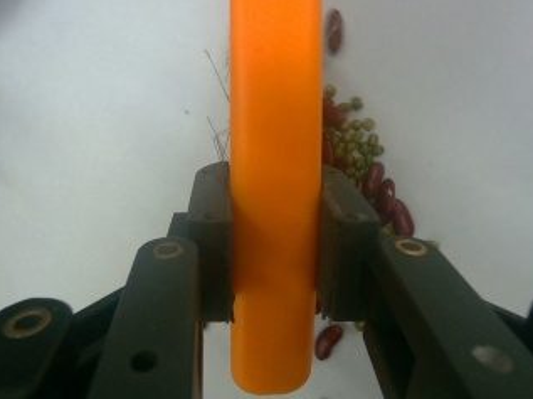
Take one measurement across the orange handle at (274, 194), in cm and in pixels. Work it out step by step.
Actual size ~ 1.9 cm
Endpoints: (232, 194), (318, 194)
Size in pixels = 318 - 232 = 86 px
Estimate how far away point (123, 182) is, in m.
0.190
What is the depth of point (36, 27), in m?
0.205
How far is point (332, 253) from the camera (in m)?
0.075
